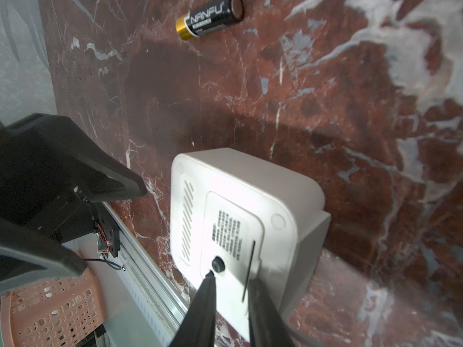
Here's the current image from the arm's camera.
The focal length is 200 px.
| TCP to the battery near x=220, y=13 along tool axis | 0.073 meters |
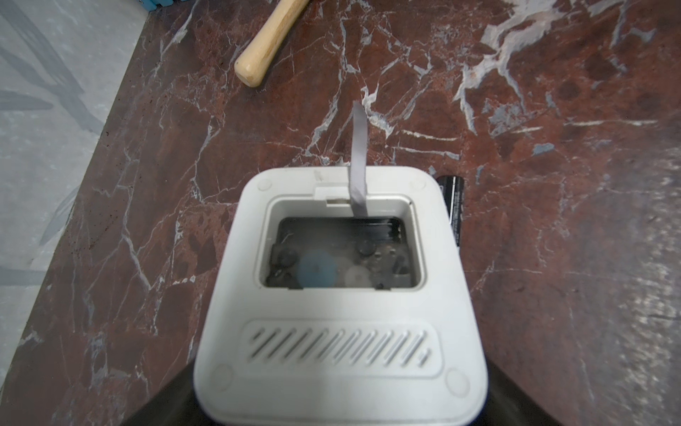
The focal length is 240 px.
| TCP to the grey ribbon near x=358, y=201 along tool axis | 0.029 meters |
